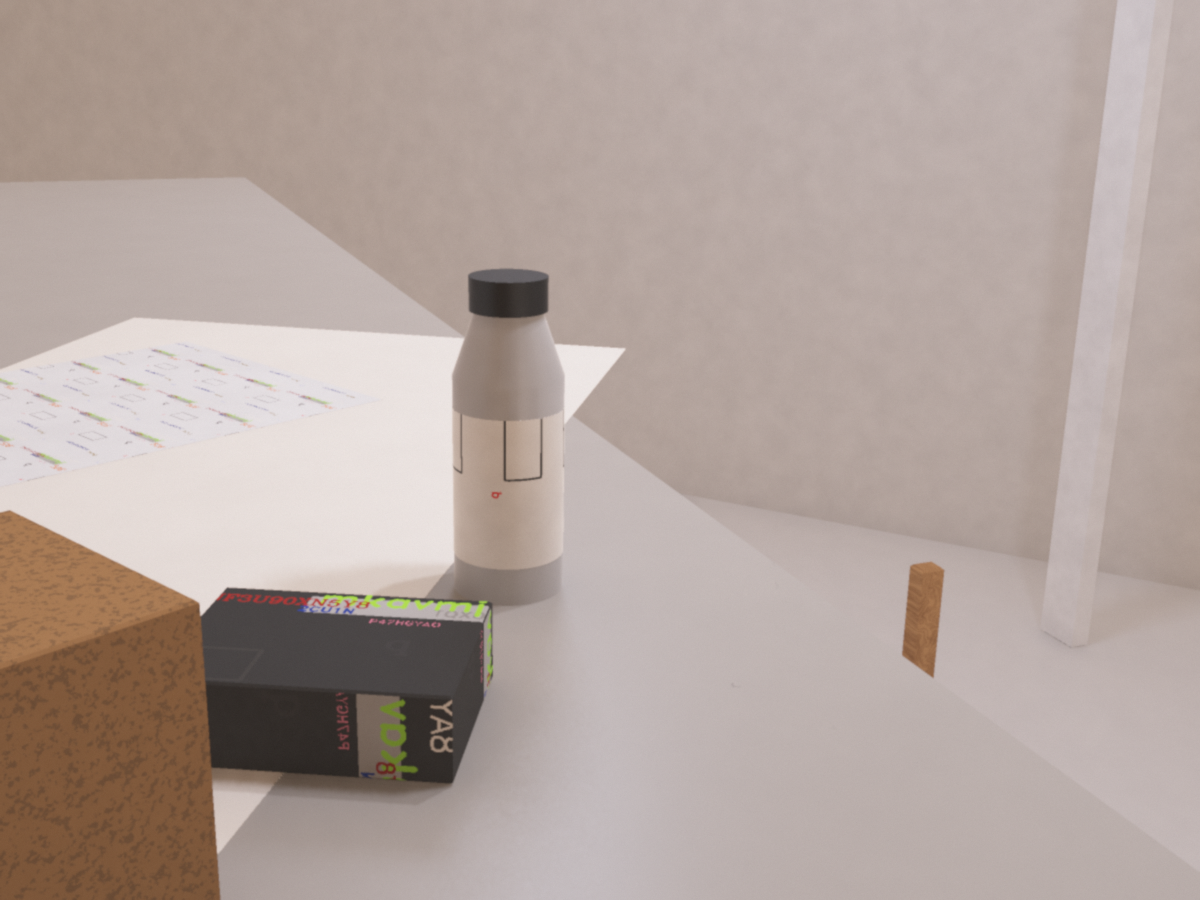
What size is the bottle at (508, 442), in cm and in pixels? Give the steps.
Actual span ≈ 12.8 cm
Edge pixels: (508, 269), (508, 605)
Apparent span = 605 - 269 = 336 px
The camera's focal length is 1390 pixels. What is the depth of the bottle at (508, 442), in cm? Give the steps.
Depth = focal length × actual span / apparent span = 1390 × 12.8 / 336 = 53.0 cm
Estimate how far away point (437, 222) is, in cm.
357.1
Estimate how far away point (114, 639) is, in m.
0.300
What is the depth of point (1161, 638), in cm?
266.8
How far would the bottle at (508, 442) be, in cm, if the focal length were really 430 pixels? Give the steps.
Depth = focal length × actual span / apparent span = 430 × 12.8 / 336 = 16.4 cm
